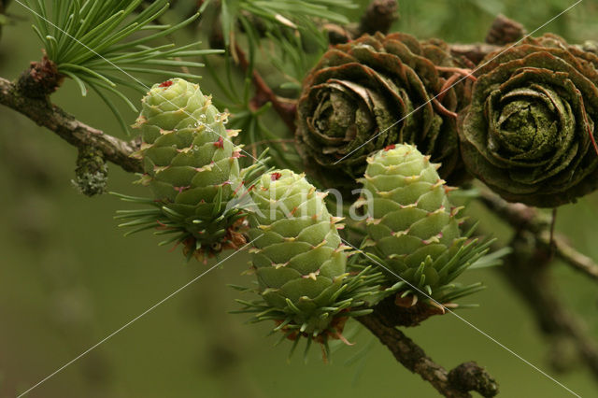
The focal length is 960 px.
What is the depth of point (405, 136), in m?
0.151
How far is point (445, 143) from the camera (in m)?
0.154
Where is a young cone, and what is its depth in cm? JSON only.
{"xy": [301, 262], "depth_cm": 13.3}
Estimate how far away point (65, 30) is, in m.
0.143
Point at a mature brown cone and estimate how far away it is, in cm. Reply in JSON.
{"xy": [378, 106], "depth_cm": 15.0}
